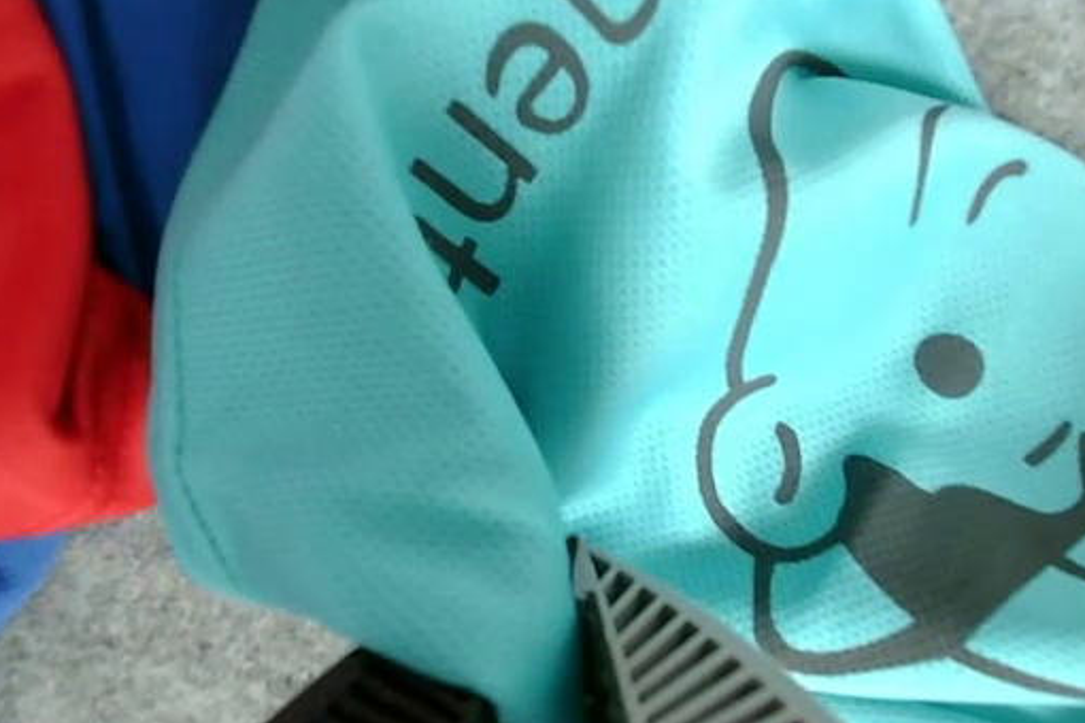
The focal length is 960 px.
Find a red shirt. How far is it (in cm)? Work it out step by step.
Pixel: (35, 341)
Edge pixels: (36, 7), (36, 532)
Size in pixels = 532 - 7 = 525 px
True size: about 7.2 cm
Distance from the camera = focal length * true size / size in pixels = 960 * 7.2 / 525 = 13.2 cm
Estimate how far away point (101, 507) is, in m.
0.139
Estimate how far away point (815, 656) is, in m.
0.142
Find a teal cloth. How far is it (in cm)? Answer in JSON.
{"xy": [828, 351], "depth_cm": 14.3}
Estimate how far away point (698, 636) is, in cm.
10.0
